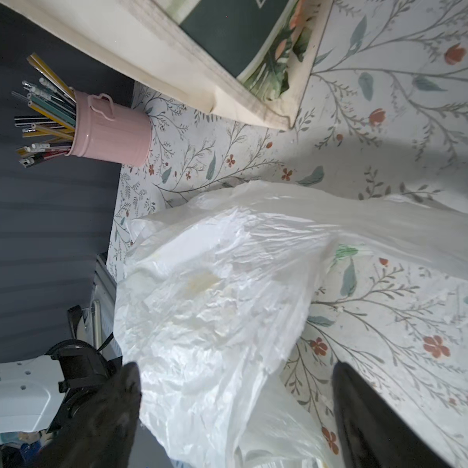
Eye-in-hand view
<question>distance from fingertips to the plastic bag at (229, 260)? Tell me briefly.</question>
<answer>About 8 cm.</answer>
